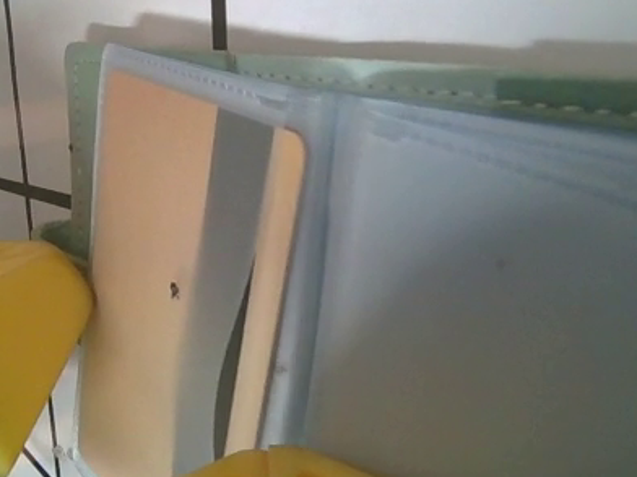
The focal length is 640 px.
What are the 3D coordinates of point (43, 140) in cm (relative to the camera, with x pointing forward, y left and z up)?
(16.4, 7.3, 2.6)

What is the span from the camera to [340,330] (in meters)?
0.082

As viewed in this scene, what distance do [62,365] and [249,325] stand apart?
0.172ft

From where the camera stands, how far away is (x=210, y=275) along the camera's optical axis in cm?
9.7

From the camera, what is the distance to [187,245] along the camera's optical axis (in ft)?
0.331

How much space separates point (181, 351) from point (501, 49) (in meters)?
0.068

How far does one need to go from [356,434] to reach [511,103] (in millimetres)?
44

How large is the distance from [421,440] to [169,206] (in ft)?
0.178

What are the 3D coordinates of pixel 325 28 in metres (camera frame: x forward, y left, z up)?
(0.086, -0.001, 0.028)

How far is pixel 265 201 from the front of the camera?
86 millimetres

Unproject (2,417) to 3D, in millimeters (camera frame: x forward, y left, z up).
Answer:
(109, 56, -32)

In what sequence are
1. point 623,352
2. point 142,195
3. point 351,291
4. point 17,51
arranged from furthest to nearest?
point 17,51 > point 142,195 > point 351,291 > point 623,352

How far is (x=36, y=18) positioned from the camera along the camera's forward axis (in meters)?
0.155

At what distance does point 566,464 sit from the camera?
0.063 metres

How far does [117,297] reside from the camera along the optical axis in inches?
4.80

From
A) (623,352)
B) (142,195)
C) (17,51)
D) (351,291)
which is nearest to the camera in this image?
(623,352)

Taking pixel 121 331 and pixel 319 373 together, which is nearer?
pixel 319 373

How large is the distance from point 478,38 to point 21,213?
0.158 meters

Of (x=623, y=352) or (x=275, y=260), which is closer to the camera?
(x=623, y=352)

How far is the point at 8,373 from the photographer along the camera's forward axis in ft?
0.365

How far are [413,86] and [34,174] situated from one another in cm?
13.2

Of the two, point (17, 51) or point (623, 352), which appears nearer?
point (623, 352)

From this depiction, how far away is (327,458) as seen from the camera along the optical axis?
0.088m
